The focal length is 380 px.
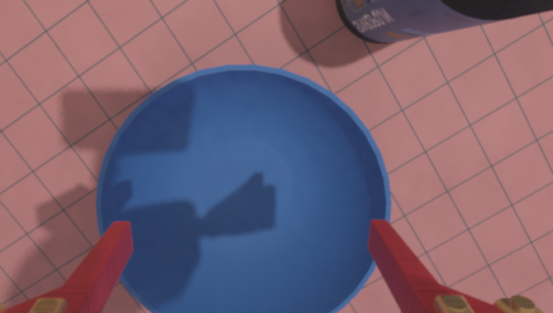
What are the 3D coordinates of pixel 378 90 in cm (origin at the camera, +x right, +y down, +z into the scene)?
(7.0, -4.5, 26.7)

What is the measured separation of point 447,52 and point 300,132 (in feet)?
0.373

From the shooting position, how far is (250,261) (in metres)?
0.274

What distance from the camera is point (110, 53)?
0.250m

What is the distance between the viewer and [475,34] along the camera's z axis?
0.861ft

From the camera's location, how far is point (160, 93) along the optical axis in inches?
7.71

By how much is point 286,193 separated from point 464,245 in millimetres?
143

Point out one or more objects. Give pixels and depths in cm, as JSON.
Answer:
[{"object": "bowl", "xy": [244, 203], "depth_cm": 27.5}]

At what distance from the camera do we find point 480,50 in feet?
0.869

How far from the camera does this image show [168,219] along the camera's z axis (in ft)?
0.853

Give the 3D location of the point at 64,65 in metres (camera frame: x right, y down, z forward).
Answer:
(-0.145, -0.062, 0.249)

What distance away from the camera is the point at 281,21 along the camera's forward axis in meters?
0.253

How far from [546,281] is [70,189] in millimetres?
369

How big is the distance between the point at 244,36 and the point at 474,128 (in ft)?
0.570

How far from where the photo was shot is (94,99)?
0.839 ft
